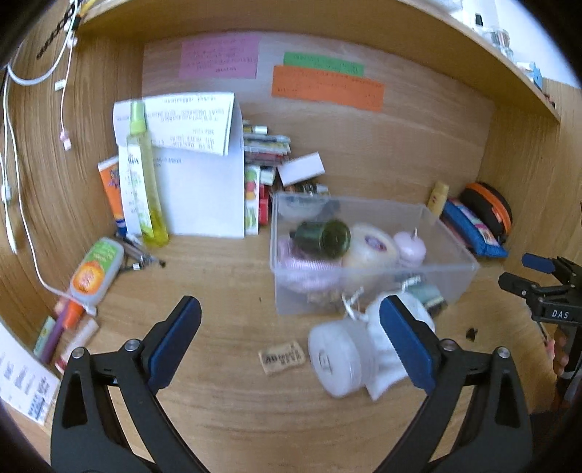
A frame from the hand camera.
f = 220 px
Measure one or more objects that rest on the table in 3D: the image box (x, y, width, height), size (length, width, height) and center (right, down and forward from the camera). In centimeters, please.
white round container: [308, 317, 70, 81]; [5.8, 3.4, 6.4]; [4.0, 10.3, 15.9] cm

